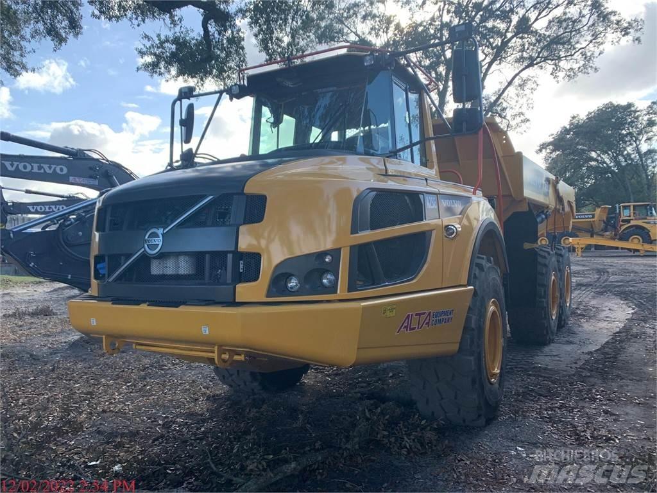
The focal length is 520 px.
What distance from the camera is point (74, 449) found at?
3.58 meters

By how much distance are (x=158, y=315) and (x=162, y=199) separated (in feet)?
2.41

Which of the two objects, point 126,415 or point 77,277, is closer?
point 126,415

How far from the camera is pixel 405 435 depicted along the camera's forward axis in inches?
136

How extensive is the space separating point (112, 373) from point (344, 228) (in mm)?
3929

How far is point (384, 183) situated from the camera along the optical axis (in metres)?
3.10

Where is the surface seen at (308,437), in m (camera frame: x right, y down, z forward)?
(-0.14, 1.32, 3.58)

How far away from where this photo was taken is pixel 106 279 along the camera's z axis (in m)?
3.44

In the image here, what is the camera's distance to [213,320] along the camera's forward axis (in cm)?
272

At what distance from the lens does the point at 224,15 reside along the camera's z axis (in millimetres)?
10430

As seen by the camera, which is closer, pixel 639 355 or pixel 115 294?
pixel 115 294

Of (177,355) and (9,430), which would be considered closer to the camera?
(177,355)

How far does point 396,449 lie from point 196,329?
60.8 inches

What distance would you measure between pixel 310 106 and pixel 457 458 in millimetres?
2823

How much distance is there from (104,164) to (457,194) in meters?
6.94

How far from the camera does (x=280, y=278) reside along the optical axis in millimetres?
2803

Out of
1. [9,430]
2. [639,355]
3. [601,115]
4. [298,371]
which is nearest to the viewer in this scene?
[9,430]

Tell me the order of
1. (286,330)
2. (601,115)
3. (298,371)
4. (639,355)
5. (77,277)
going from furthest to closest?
1. (601,115)
2. (77,277)
3. (639,355)
4. (298,371)
5. (286,330)

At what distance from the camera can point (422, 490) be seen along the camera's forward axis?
289cm

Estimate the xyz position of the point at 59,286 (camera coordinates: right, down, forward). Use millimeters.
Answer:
(-8642, 1288, 16562)

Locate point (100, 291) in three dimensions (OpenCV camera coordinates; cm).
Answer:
(-152, 30, 343)

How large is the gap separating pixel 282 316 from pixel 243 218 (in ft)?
2.00

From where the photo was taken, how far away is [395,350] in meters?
2.97
